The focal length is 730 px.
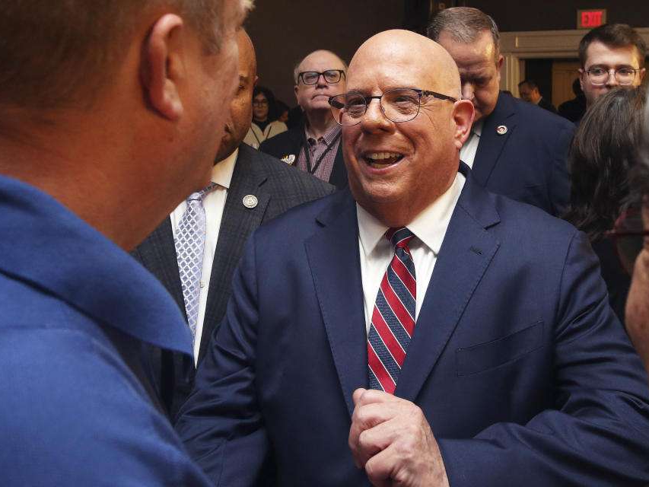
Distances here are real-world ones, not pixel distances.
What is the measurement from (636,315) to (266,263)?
3.40 feet

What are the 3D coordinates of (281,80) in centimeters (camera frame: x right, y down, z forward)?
(-55, -210, 937)

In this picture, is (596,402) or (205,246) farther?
(205,246)

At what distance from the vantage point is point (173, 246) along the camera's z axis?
2.15 meters

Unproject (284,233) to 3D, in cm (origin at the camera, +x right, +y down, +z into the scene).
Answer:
(-10, -2, 186)

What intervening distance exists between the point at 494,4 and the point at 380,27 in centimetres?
145

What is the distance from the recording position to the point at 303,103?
14.2ft

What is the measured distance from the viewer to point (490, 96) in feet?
10.4

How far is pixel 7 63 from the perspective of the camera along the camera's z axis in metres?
0.64

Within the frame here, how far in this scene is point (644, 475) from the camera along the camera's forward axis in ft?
4.94

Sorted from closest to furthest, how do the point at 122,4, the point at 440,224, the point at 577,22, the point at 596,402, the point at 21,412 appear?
the point at 21,412 → the point at 122,4 → the point at 596,402 → the point at 440,224 → the point at 577,22

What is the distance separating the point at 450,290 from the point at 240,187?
0.90 m

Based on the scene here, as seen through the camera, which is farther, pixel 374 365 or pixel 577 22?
pixel 577 22

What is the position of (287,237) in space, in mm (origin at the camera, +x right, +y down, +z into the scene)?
(-92, -14, 1846)

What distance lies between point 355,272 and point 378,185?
0.23 metres

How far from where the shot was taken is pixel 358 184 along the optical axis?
1839 mm

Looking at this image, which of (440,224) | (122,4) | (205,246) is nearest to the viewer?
(122,4)

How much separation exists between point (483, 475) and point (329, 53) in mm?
3407

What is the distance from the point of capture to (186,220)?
7.27 ft

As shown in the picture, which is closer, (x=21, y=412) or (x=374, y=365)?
(x=21, y=412)

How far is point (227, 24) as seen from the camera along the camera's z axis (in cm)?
83

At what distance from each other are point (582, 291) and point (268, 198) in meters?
1.05

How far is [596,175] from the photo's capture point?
2.26m
